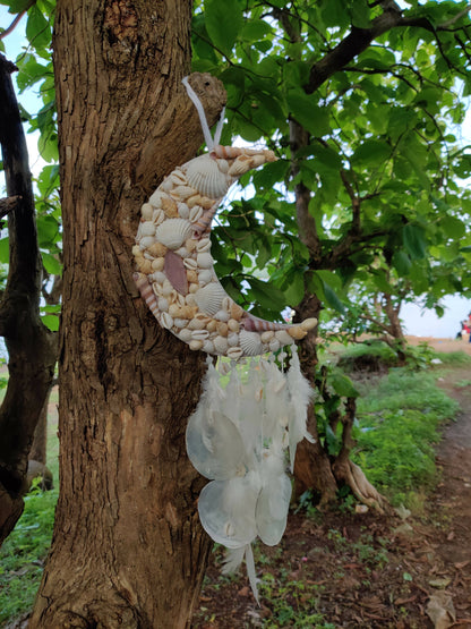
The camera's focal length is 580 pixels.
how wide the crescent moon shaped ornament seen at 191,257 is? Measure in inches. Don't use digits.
eight inches
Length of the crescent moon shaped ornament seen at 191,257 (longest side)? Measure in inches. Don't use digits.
twelve inches
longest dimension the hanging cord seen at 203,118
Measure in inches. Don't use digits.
three inches
